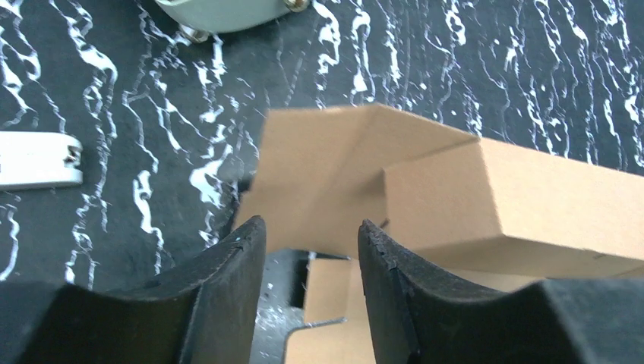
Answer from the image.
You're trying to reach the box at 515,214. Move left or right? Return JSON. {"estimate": "right"}
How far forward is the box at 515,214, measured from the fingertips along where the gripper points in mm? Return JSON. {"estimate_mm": 18}
